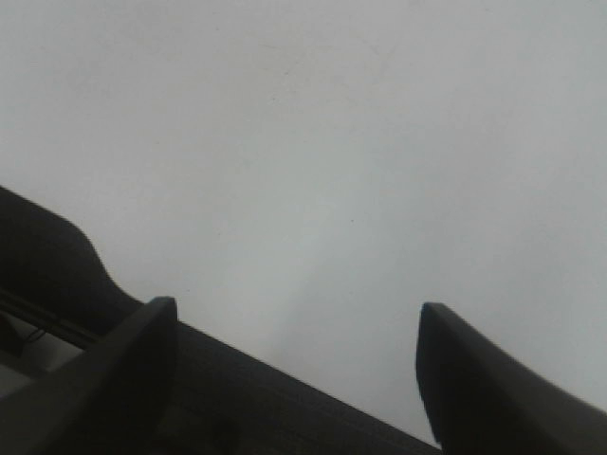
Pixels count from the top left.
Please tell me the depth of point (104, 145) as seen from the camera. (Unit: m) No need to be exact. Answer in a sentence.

Point (104, 145) appears at a camera distance of 0.31 metres.

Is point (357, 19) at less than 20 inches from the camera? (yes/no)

Yes.

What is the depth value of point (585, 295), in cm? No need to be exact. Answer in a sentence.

Point (585, 295) appears at a camera distance of 36 centimetres.

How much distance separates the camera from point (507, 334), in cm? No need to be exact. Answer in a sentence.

In camera coordinates, point (507, 334) has a depth of 35 centimetres.

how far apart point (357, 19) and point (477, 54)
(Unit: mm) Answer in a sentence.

Measured point to point, point (357, 19) and point (477, 54) are 99 millimetres apart.

